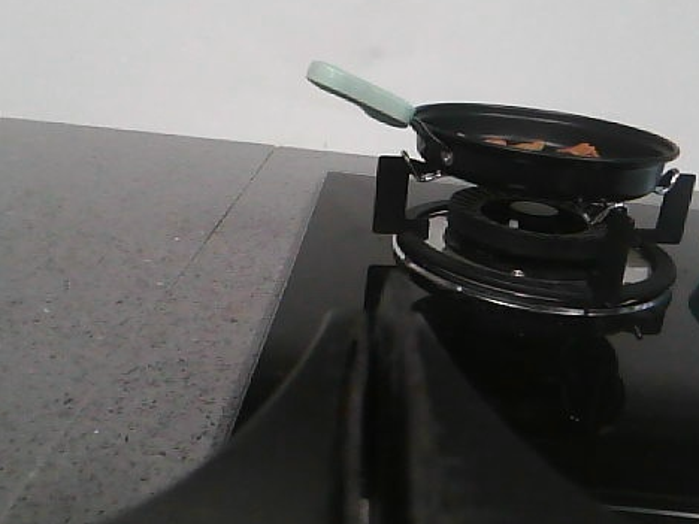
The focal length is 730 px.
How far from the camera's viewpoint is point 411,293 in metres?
0.420

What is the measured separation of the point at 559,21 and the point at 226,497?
69.7 cm

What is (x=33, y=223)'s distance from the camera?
1.591 ft

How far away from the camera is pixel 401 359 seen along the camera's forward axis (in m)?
0.105

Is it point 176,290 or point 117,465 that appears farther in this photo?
point 176,290

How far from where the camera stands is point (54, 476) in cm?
26.2

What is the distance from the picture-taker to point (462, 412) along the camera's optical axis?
8.8 centimetres

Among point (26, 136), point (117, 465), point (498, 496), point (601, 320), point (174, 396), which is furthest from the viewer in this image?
point (26, 136)

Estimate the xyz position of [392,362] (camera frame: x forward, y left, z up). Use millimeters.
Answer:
(109, -6, -15)

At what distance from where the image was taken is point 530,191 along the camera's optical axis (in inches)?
15.34

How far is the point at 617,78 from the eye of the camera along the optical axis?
2.289 feet

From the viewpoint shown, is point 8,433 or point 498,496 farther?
point 8,433

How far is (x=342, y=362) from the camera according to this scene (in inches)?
4.11

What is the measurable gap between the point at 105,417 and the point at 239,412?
0.051 m

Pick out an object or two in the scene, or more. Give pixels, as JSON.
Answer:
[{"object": "meat", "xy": [583, 151]}]

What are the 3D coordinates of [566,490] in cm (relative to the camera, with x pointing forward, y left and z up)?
(6.9, -2.0, -2.1)

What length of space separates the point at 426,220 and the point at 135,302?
7.54 inches

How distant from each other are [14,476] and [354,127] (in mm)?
531
